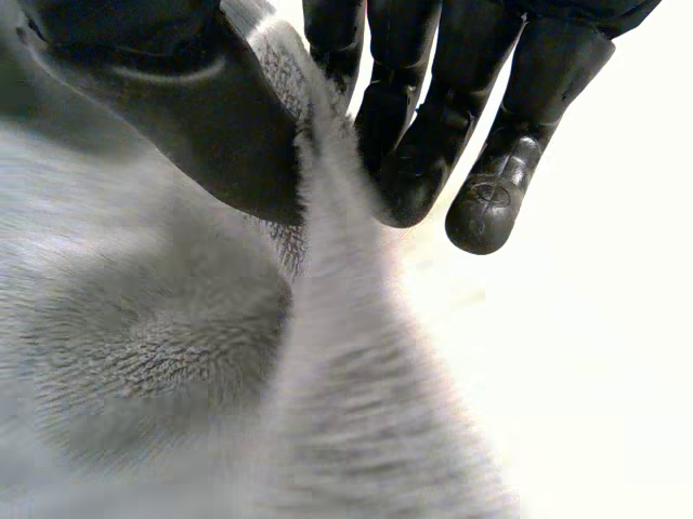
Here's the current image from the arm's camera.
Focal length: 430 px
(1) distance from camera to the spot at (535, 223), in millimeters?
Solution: 541 mm
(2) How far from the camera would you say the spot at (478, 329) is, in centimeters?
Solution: 53.0 cm
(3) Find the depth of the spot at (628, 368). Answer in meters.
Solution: 0.477 m
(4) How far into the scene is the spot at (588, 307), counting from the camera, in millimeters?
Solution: 502 mm
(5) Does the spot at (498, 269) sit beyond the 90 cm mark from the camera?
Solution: no
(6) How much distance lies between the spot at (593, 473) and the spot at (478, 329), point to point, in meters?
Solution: 0.194 m
